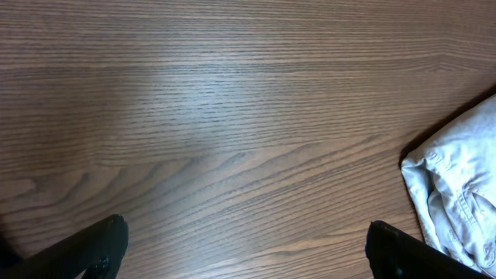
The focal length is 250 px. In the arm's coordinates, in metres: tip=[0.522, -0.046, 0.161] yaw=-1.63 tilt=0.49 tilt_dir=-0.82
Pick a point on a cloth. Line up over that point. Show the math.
Cloth: pixel (448, 167)
Going straight down, the gripper lands at: (190, 156)
Error right in the image ≈ 0.326 m
Error up in the image ≈ -0.025 m
Image right, in the arm's axes = (cos(yaw), sin(yaw)) = (cos(-1.63), sin(-1.63)) = (-0.059, -0.998)
Image up, in the arm's axes = (-sin(yaw), cos(yaw)) = (0.998, -0.059)
Move = error right × image right + error up × image up = 0.326 × (-0.059, -0.998) + (-0.025) × (0.998, -0.059) = (-0.044, -0.324) m
Target = tip + move = (0.522, -0.046) + (-0.044, -0.324) = (0.478, -0.370) m
Length of the move = √((-0.044)² + (-0.324)²) = 0.327 m
Already lined up (within 0.02 m)? 0.327 ≥ 0.02, so no
